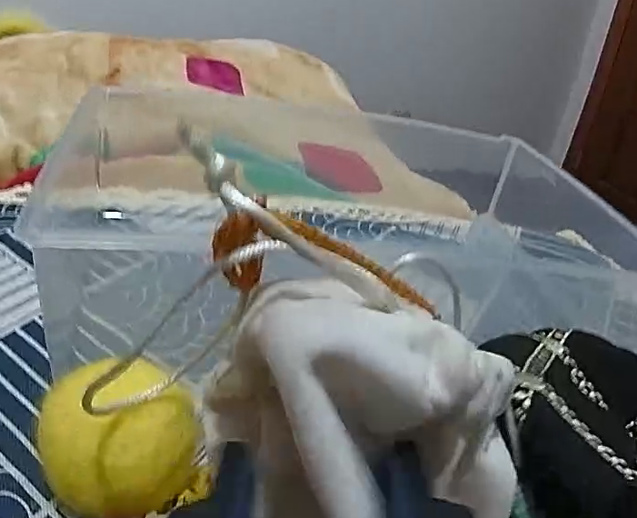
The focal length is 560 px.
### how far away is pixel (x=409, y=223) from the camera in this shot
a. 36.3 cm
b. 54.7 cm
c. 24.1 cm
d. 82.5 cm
a. 36.3 cm

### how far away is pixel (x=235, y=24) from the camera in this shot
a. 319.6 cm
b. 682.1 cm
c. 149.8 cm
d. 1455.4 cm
c. 149.8 cm

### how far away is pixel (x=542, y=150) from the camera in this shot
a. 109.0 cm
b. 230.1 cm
b. 230.1 cm

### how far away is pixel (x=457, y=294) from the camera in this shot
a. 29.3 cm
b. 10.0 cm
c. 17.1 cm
c. 17.1 cm

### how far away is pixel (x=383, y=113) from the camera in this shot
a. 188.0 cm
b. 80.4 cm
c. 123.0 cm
a. 188.0 cm

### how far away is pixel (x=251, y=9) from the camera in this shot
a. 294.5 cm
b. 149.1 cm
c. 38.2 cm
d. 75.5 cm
b. 149.1 cm

